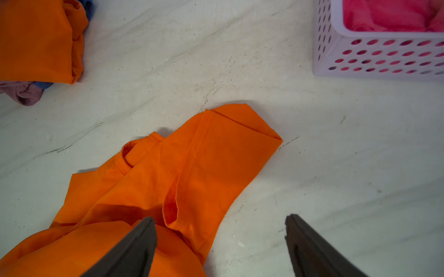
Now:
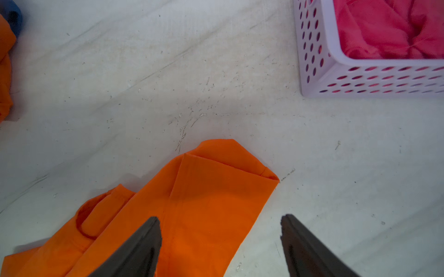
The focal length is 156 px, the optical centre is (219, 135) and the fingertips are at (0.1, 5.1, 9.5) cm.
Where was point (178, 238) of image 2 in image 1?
[194, 175]
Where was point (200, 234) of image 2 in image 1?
[211, 175]
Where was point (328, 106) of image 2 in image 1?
[337, 85]
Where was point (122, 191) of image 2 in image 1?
[156, 136]
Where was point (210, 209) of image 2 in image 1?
[222, 157]
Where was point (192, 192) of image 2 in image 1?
[209, 141]
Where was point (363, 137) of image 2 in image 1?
[369, 114]
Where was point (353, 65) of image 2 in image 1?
[354, 37]
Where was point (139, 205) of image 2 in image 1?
[166, 146]
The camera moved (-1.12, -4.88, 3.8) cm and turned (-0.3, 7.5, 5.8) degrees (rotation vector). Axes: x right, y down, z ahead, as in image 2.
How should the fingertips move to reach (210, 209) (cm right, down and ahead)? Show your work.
Same point in image 1: (222, 157)
Lens distortion: small
Without the rotation = (222, 157) rotated by (0.3, -7.5, -5.8) degrees = (204, 157)
Disparity in y = 157 - 209 = -52 px
Pixels from centre = 157 - 135 = 22 px
Depth = (focal length × move down - pixels from centre × move ahead) / disparity = (156 × (-4.88) - 22 × 3.8) / (-52) = (-761.28 - 83.6) / (-52) = -844.88 / (-52) = 16.2 cm
Right of the camera ≈ -0.9 cm
Down from the camera ≈ 7.2 cm
Offset = (right, down, depth) - fingertips = (-0.9, 7.2, 16.2) - (0.1, 5.1, 9.5) = (-1.0, 2.1, 6.7) cm
Between the fingers? no
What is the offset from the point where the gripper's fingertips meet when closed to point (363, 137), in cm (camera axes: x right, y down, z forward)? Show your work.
Same point in image 1: (369, 114)
Lens distortion: small
Without the rotation = (369, 114) rotated by (0.3, -7.5, -5.8) degrees = (332, 103)
Disparity in y = 103 - 137 = -34 px
Pixels from centre = 103 - 135 = -32 px
Depth = (focal length × move down - pixels from centre × move ahead) / disparity = (156 × (-4.88) - (-32) × 3.8) / (-34) = (-761.28 - (-121.6)) / (-34) = -639.68 / (-34) = 18.8 cm
Right of the camera ≈ 17.5 cm
Down from the camera ≈ 0.2 cm
Offset = (right, down, depth) - fingertips = (17.5, 0.2, 18.8) - (0.1, 5.1, 9.5) = (17.4, -4.9, 9.3) cm
Between the fingers? no
